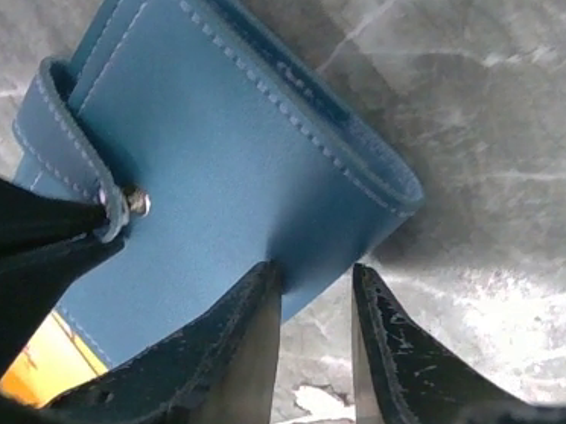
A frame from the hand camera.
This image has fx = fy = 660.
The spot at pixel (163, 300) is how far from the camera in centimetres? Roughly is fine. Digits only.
17

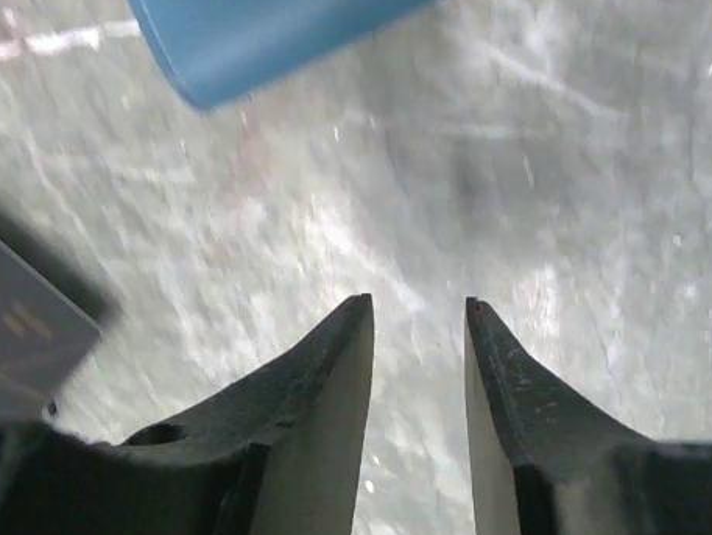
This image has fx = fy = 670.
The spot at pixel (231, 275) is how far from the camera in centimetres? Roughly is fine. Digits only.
21

